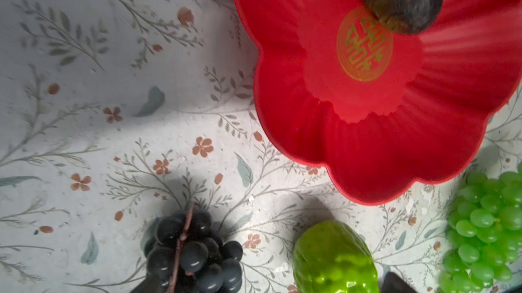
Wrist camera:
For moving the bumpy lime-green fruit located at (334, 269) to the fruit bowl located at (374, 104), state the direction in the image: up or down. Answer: Up
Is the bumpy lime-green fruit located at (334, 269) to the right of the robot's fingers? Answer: Yes
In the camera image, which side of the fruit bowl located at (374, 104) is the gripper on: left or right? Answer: Left
